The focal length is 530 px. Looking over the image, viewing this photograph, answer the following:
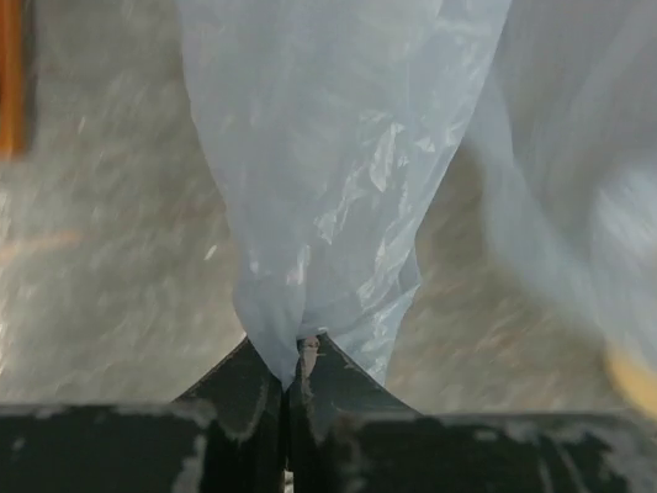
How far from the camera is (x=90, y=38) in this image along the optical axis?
303 mm

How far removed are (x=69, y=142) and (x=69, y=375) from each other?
5.51 inches

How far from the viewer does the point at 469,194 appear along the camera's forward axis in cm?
43.0

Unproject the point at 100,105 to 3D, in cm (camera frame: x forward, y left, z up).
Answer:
(30.8, 13.6, 8.4)

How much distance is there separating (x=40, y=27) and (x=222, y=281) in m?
0.185

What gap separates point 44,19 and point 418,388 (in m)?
0.362

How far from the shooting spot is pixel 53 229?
11.91 inches

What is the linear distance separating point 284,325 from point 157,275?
0.779ft

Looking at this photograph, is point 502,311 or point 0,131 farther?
point 502,311

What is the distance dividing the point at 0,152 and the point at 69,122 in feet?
0.168

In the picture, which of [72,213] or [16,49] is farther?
[72,213]

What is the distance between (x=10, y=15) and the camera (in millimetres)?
250

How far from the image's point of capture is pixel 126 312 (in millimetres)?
325

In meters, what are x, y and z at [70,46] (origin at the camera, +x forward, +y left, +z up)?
(0.298, 0.150, 0.116)

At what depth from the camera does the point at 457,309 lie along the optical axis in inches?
17.21

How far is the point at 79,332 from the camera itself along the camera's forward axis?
31.4 cm

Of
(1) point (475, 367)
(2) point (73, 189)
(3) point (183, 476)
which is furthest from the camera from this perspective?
(1) point (475, 367)

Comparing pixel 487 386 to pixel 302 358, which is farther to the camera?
pixel 487 386

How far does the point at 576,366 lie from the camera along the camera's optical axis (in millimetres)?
501

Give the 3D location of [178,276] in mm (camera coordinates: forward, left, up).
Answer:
(337, 97, -19)

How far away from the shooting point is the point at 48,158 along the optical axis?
29.8 cm

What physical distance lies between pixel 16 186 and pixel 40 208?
1.7 cm

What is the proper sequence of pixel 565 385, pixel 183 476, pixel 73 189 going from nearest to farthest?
pixel 183 476 < pixel 73 189 < pixel 565 385
